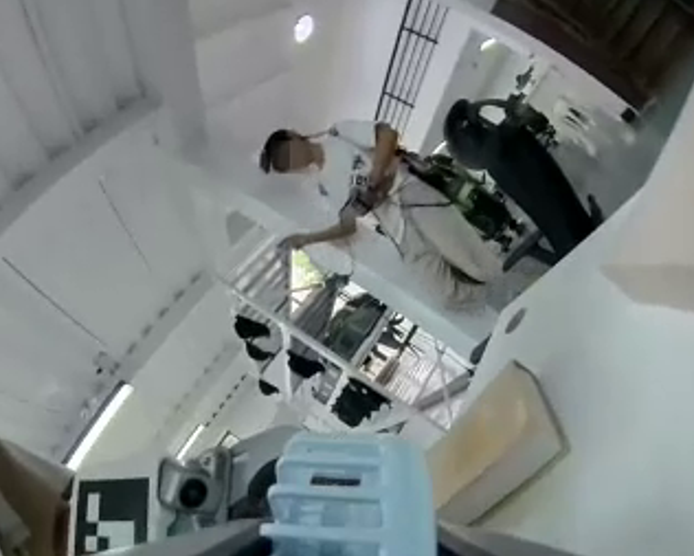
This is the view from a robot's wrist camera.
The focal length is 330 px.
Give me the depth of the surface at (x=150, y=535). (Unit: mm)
Roughly 128 millimetres.

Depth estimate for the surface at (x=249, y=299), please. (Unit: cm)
About 182.7 centimetres from the camera.

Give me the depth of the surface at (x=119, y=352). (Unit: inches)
Approximately 106.8 inches.

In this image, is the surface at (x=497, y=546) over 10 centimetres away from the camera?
No.

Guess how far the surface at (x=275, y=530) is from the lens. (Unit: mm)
About 65 millimetres from the camera.

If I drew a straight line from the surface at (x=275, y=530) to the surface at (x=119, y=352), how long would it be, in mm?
That's roughly 3443 millimetres.

